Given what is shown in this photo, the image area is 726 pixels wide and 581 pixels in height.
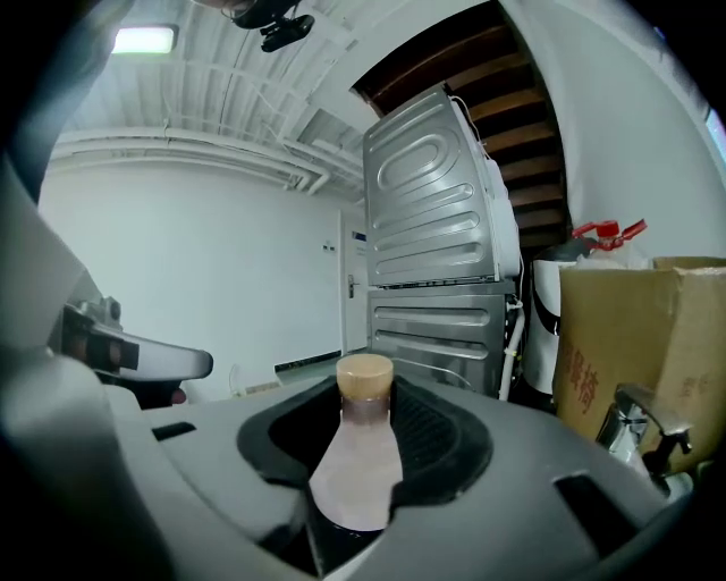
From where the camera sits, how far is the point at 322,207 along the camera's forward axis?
2202mm

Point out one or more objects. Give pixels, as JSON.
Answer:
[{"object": "bottle", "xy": [361, 454]}, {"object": "cardboard box", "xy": [635, 339]}]

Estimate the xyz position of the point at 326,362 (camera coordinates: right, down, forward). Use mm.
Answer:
(-498, 921, 2107)

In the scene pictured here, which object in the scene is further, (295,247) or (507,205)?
(295,247)

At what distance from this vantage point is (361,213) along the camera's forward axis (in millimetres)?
2671

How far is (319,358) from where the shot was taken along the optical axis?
2.07 m

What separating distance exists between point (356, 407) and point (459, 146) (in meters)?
0.69

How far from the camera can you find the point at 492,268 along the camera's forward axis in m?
0.38

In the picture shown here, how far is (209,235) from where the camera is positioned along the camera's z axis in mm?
1315

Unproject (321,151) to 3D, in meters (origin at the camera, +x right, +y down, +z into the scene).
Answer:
(-0.439, -1.436, 1.445)

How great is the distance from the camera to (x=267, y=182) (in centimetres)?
169.4

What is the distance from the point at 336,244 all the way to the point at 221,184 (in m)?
1.59

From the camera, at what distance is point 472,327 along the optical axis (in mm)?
419

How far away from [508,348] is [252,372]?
2072 mm

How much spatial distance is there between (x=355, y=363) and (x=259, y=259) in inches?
77.46

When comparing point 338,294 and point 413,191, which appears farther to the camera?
point 338,294

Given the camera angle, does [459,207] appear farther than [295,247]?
No

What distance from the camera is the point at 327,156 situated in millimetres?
1488
